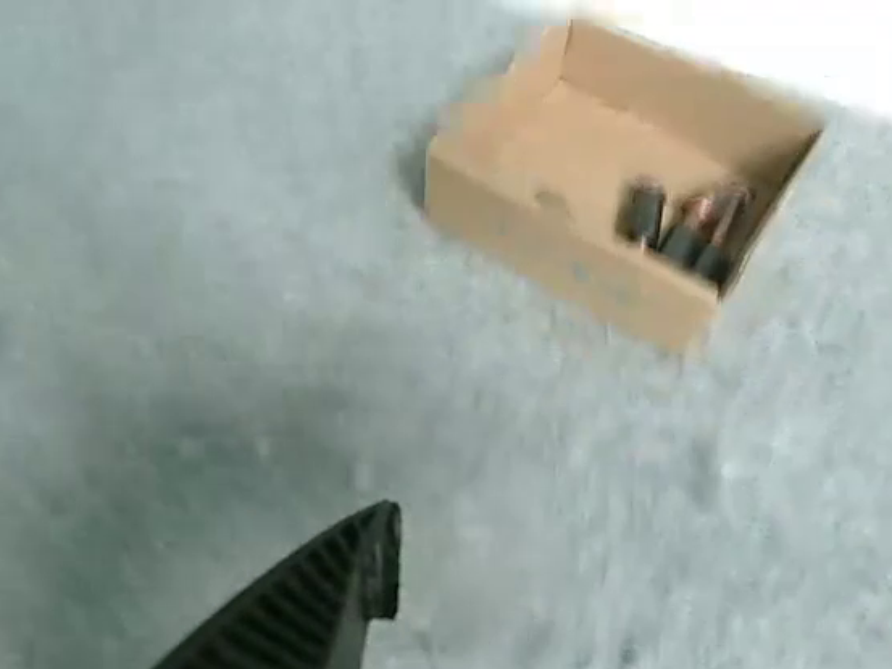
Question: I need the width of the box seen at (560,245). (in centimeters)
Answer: Just about 16.2 centimeters.

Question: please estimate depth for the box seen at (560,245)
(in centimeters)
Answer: It's 33.2 centimeters away.

